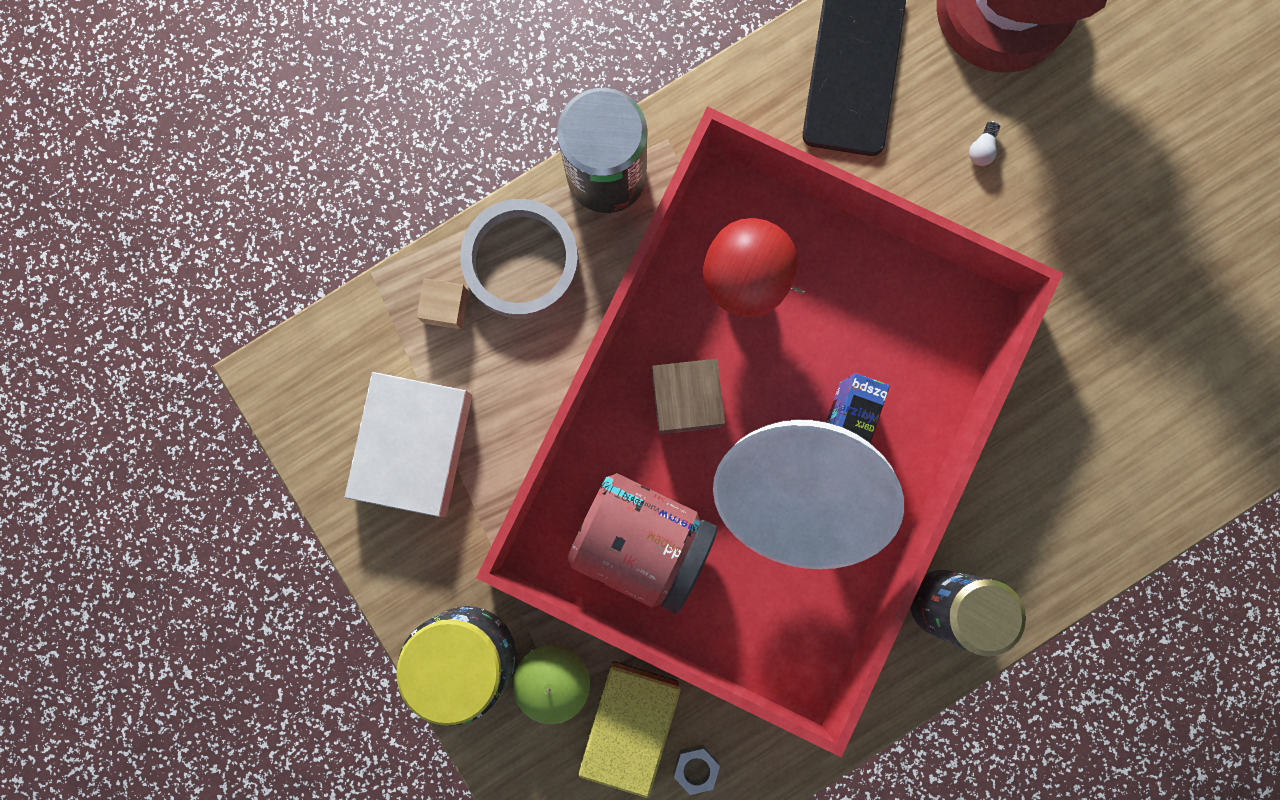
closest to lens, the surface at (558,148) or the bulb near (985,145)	The bulb near (985,145)
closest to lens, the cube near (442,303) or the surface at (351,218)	The cube near (442,303)
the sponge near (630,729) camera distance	92.5 centimeters
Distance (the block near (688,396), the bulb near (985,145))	32.2 centimeters
